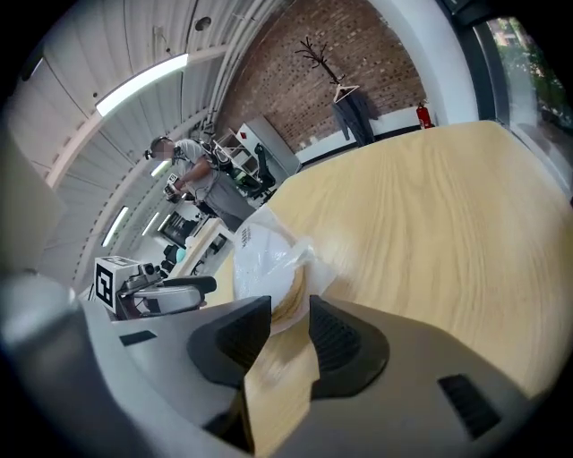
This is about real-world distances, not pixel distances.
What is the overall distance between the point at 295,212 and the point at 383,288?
0.725ft

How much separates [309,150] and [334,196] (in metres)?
2.896

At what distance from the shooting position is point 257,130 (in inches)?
88.72

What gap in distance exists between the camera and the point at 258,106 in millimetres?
2167

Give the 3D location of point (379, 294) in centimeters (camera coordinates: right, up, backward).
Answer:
(7.3, -5.2, -9.1)

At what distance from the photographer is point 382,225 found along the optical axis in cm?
12.8

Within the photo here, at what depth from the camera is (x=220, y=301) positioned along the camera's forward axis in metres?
0.248

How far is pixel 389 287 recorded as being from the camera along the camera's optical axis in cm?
8.9

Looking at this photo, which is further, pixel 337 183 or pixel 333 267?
pixel 337 183

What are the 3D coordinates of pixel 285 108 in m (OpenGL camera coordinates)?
(-0.054, 2.268, -2.014)

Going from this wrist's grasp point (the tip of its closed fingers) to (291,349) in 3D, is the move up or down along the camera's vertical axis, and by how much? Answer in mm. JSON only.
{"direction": "down", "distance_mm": 60}

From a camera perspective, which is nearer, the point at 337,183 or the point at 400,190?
the point at 400,190

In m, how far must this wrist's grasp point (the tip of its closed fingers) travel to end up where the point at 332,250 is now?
0.083

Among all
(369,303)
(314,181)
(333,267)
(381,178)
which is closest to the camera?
(369,303)

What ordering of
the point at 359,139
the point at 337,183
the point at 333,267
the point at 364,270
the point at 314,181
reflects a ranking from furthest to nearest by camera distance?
the point at 359,139 → the point at 314,181 → the point at 337,183 → the point at 333,267 → the point at 364,270

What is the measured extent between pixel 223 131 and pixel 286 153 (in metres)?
2.293

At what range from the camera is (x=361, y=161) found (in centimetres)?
23.4

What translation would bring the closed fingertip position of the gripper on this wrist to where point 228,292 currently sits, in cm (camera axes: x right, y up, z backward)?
(-11.5, -7.4, -14.4)

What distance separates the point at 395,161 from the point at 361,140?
6.839ft

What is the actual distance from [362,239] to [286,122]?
119.34 inches

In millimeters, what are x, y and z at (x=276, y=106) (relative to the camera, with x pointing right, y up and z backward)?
(-225, 2369, -2030)

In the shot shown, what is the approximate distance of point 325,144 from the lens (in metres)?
2.285

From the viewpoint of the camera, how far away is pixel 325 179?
28.9 centimetres

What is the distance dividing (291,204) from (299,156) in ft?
9.859

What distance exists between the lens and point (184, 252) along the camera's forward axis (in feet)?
3.546

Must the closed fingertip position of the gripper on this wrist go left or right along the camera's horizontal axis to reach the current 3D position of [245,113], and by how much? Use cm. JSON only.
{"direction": "left", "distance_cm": 95.1}

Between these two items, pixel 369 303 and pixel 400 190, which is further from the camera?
pixel 400 190
